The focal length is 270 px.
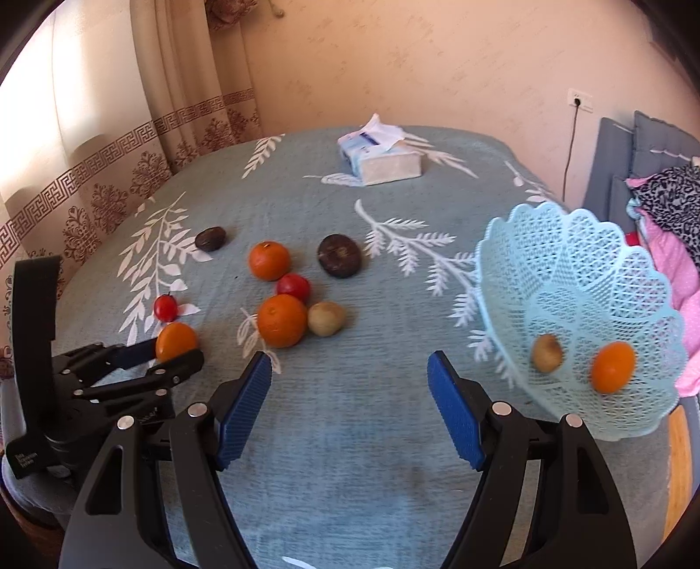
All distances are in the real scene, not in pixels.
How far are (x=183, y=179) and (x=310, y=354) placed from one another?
0.54 metres

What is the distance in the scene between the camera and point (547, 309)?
0.603ft

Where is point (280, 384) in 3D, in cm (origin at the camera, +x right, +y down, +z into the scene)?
(-4.7, 6.9, 17.9)

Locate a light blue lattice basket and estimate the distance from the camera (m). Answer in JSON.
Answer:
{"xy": [569, 280], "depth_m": 0.195}

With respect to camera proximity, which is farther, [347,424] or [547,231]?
[547,231]

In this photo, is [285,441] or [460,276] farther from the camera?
[460,276]

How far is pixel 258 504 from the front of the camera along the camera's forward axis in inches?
4.56

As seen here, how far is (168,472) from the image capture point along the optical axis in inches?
4.96

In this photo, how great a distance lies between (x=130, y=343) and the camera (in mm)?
211

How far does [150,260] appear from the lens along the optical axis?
308 mm

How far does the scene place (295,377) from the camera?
18.2 cm

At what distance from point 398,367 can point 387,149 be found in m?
0.29

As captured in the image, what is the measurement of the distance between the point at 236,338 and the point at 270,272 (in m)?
0.07

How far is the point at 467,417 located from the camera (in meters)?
0.07

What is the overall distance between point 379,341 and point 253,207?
267mm

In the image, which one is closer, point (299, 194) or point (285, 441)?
point (285, 441)

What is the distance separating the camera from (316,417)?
0.519ft

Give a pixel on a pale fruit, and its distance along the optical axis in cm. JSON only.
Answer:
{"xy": [326, 318], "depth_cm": 19.1}

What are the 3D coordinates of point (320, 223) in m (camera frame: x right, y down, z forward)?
(-0.030, -0.074, 0.306)

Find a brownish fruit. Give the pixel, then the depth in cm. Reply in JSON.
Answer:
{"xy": [547, 352], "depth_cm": 14.3}
